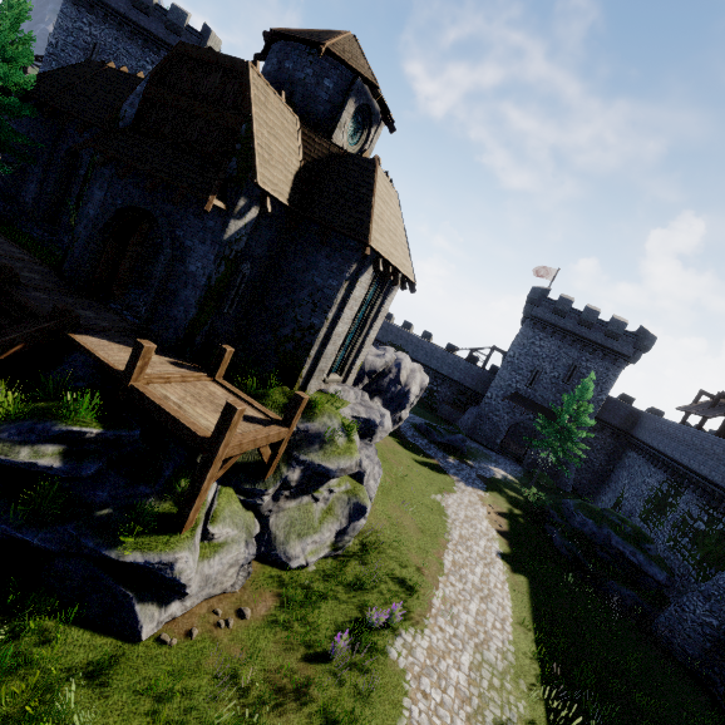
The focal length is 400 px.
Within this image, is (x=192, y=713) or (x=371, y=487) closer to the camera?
(x=192, y=713)

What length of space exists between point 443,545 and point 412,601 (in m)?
4.93

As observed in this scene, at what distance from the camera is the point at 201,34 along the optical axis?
32.8m

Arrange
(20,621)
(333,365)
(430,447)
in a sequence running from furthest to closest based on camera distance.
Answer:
(430,447), (333,365), (20,621)

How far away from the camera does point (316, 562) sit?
13119mm

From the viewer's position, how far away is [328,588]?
40.3 ft

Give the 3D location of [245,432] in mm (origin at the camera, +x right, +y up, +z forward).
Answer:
(-2997, -1766, 10264)

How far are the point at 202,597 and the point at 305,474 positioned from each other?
4206mm

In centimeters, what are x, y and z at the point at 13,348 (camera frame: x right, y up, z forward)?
(-867, 37, 981)

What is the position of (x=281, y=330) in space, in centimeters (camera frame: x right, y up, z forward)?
(-298, 119, 1470)

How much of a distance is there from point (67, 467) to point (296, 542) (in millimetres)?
6772

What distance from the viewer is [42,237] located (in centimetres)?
1871

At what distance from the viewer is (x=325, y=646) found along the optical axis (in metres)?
10.4

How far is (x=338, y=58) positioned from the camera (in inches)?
574

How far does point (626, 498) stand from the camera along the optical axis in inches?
1385

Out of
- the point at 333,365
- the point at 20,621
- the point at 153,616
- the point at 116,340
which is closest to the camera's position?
the point at 20,621

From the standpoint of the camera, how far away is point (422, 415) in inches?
1593

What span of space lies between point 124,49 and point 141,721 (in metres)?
43.2

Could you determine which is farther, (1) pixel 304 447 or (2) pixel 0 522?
(1) pixel 304 447

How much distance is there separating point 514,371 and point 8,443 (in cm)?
4129

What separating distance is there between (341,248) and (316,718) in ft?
41.3

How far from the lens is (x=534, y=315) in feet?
135

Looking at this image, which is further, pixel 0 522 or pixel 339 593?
pixel 339 593
